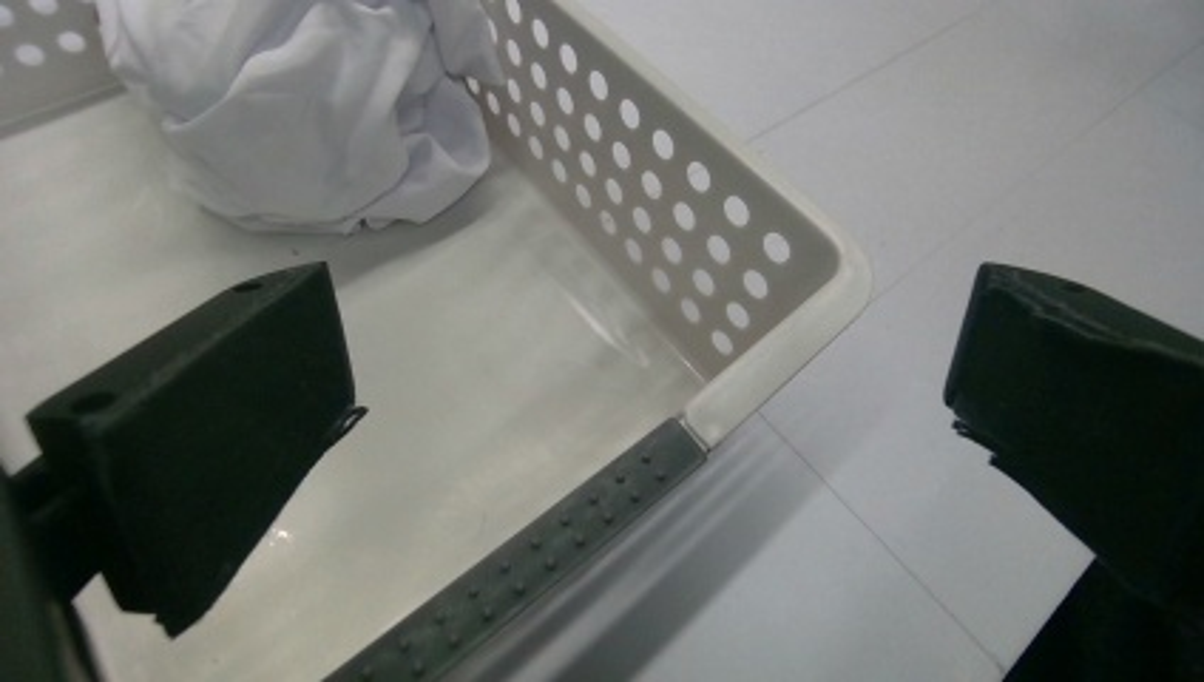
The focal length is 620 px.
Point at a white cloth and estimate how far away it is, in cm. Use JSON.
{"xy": [302, 92], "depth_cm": 17.6}
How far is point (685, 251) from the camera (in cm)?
19.2
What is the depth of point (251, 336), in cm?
6.9
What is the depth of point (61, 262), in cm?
21.8
